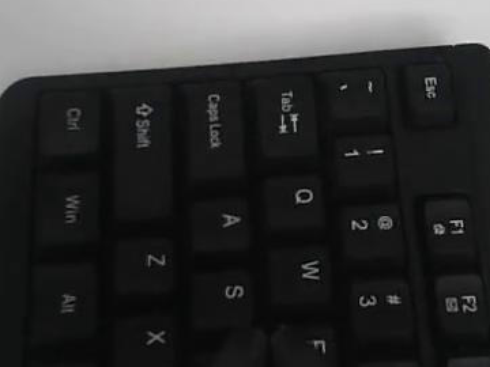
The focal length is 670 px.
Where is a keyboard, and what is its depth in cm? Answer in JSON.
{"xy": [334, 196], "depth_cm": 16.9}
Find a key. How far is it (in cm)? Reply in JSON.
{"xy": [143, 118], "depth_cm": 17.6}
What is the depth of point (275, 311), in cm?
16.0
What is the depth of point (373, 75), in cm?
17.8
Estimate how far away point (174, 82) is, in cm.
18.3
